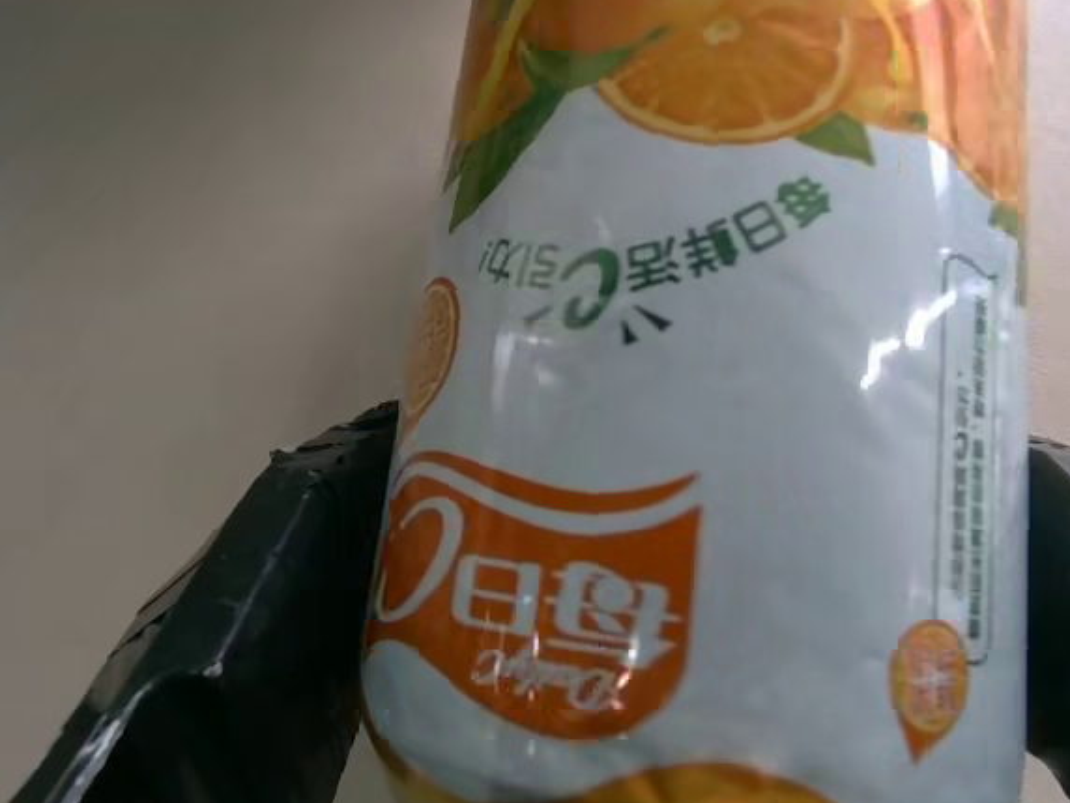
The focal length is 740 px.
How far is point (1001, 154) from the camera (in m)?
0.066
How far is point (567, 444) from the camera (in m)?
0.058
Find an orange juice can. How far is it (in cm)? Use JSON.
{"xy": [700, 584], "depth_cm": 5.5}
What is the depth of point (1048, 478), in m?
0.071
